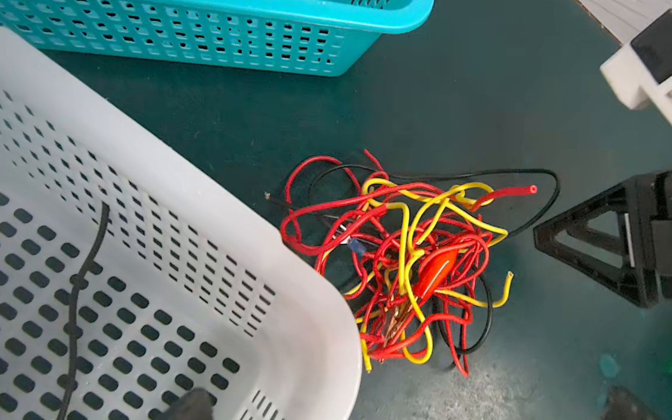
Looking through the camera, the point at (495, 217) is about 31 centimeters away.
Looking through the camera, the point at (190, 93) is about 30 centimeters away.
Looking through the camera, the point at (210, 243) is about 19 centimeters away.
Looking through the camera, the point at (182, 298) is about 26 centimeters away.
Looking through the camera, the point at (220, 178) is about 29 centimeters away.
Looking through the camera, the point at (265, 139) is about 30 centimeters away.
